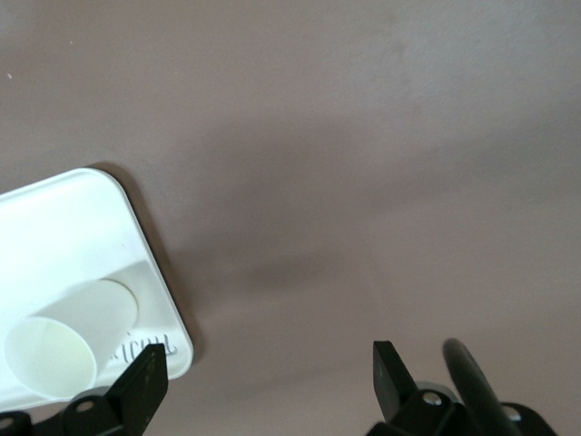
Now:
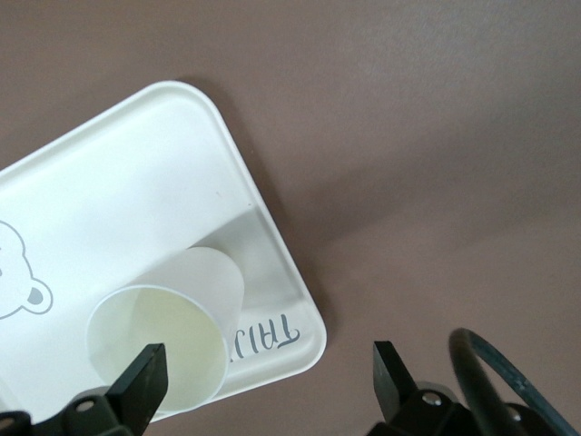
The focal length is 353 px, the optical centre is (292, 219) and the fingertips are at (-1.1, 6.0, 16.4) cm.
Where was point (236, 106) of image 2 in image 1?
[139, 188]
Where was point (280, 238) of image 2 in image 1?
[164, 284]
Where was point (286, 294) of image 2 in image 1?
[168, 321]
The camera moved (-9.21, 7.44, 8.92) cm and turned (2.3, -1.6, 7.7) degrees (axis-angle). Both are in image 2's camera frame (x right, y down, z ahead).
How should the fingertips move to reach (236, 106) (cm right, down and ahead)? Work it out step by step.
Match in image 1: (139, 188)
Lens distortion: small
Without the rotation = (139, 188) rotated by (-2.3, 1.6, -7.7) degrees = (149, 222)
Disparity in y = 222 − 106 = 116 px
Pixels from centre = 222 − 219 = 3 px
Depth = (focal length × move down − pixels from centre × move ahead) / disparity = (353 × 7.44 − 3 × 8.92) / 116 = (2626.32 − 26.76) / 116 = 2599.56 / 116 = 22.4 cm
Right of the camera = (x − centre x) × depth / focal length = (236 − 292) × 22.4 / 353 = -3.6 cm
Down from the camera = (y − centre y) × depth / focal length = (106 − 219) × 22.4 / 353 = -7.2 cm
Offset = (right, down, depth) − fingertips = (-3.6, -7.2, 22.4) − (-1.1, 6.0, 16.4) = (-2.5, -13.2, 6.0) cm
Would closing now pinch that exact spot? no
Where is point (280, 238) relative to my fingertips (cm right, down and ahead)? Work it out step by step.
Match in image 1: (164, 284)
Lens distortion: small
Without the rotation = (164, 284) rotated by (-2.3, 1.6, -7.7) degrees = (185, 314)
Disparity in x = 185 − 280 = -95 px
Pixels from centre = 185 − 292 = -107 px
Depth = (focal length × move right − pixels from centre × move ahead) / disparity = (353 × (-9.21) − (-107) × 8.92) / (-95) = (-3251.13 − (-954.44)) / (-95) = -2296.69 / (-95) = 24.2 cm
Right of the camera = (x − centre x) × depth / focal length = (280 − 292) × 24.2 / 353 = -0.8 cm
Down from the camera = (y − centre y) × depth / focal length = (238 − 219) × 24.2 / 353 = 1.3 cm
Offset = (right, down, depth) − fingertips = (-0.8, 1.3, 24.2) − (-1.1, 6.0, 16.4) = (0.3, -4.7, 7.8) cm
Would closing now pinch that exact spot? no
